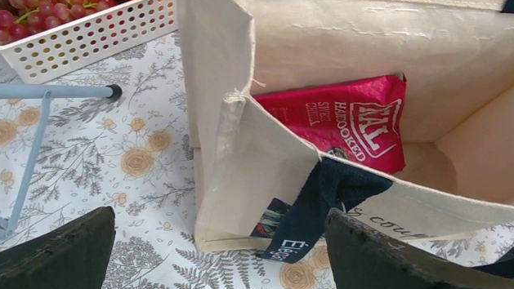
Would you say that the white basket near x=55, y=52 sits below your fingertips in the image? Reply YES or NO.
NO.
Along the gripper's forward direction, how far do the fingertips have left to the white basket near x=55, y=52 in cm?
32.7 centimeters from the fingertips.
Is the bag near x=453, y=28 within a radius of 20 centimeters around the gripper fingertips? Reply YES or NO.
NO
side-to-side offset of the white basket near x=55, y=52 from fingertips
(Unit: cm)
21.4 centimeters to the left.
